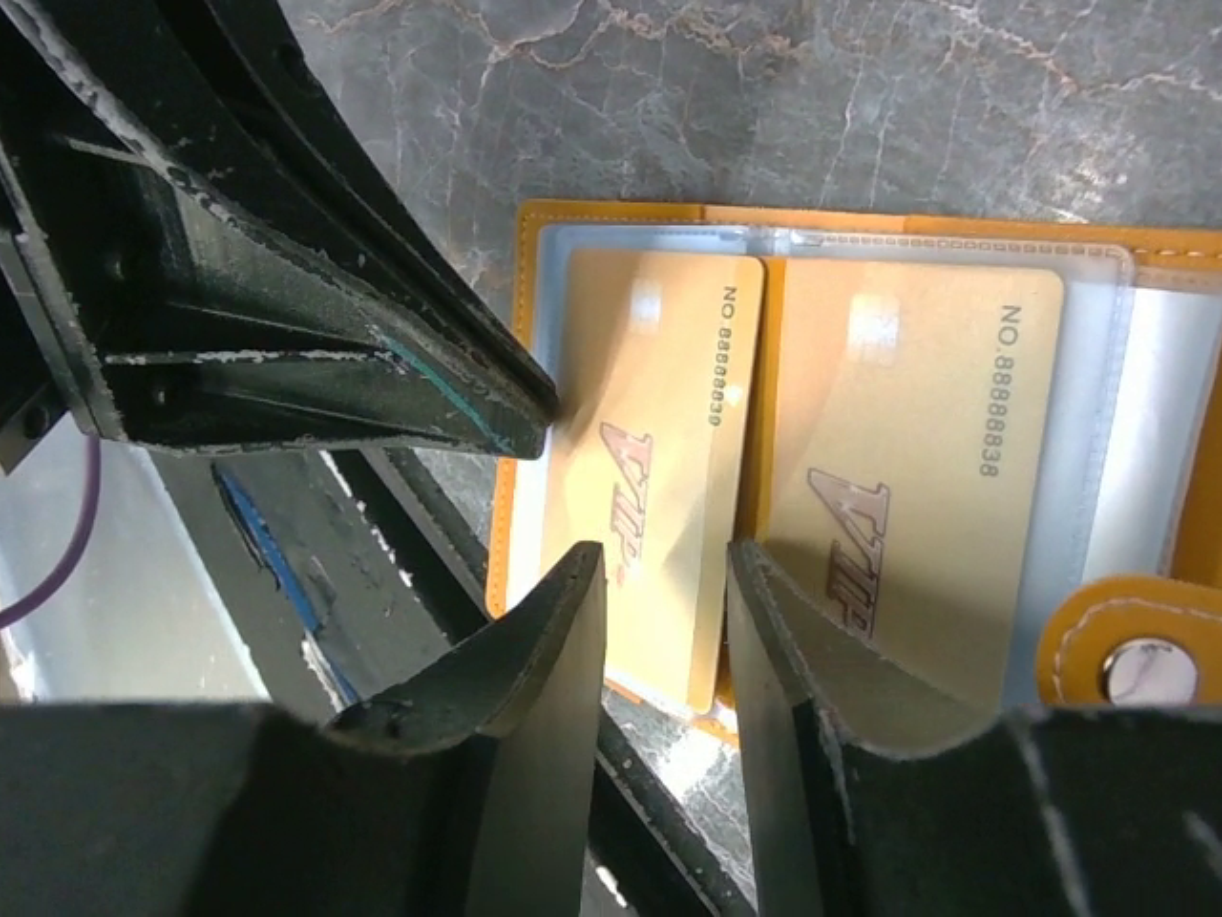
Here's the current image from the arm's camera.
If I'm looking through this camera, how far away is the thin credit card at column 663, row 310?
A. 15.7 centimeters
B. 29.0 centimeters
A.
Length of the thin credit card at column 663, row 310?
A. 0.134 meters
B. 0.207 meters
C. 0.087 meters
C.
